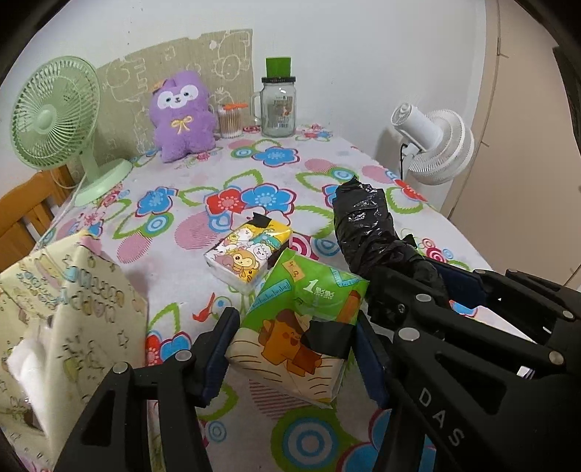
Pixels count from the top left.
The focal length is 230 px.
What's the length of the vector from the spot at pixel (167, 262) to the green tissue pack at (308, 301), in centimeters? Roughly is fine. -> roughly 17 cm
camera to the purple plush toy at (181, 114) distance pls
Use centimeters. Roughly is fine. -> roughly 37 cm
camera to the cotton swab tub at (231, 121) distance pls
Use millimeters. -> roughly 458 mm
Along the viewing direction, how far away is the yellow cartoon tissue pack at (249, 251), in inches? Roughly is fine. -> roughly 7 in
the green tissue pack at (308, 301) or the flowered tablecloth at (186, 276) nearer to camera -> the green tissue pack
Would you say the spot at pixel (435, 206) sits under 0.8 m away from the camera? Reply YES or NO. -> NO
